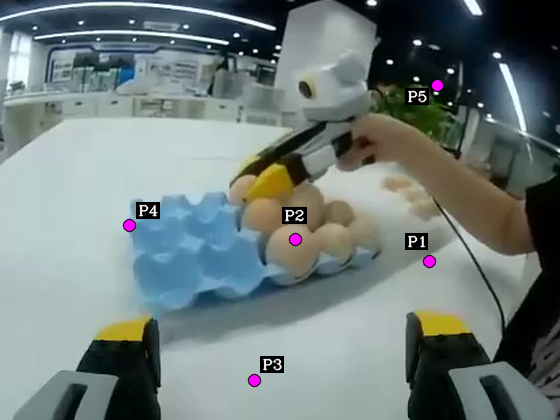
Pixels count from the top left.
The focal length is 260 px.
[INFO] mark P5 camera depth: 339.1 centimeters
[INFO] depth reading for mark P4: 19.3 centimeters
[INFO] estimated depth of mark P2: 19.3 centimeters
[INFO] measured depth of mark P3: 13.0 centimeters
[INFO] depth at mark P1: 30.3 centimeters
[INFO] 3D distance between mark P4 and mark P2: 14.0 centimeters
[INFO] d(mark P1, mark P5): 453.4 centimeters
